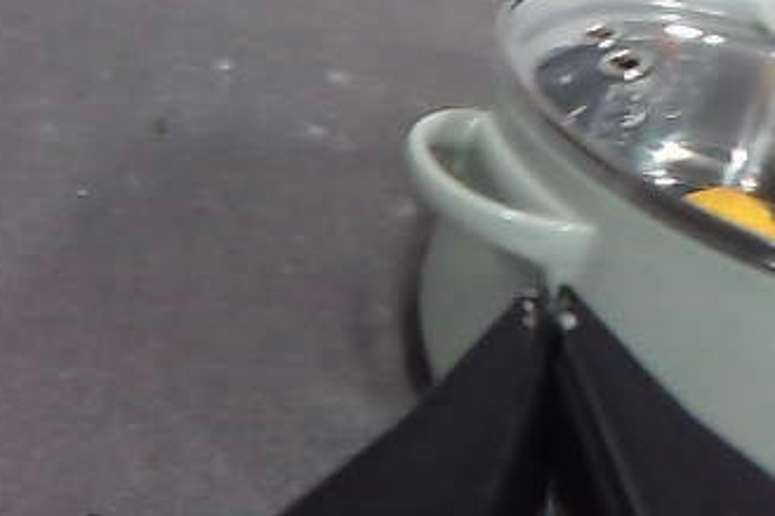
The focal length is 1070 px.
Would the steamer @ (766, 293) remain out ahead of the end effector after it moves 16 cm forward?
(A) Yes (B) No
(B)
distance left right from fingers to the steamer @ (766, 293)?
(A) left 5.7 cm (B) right 5.7 cm
(B)
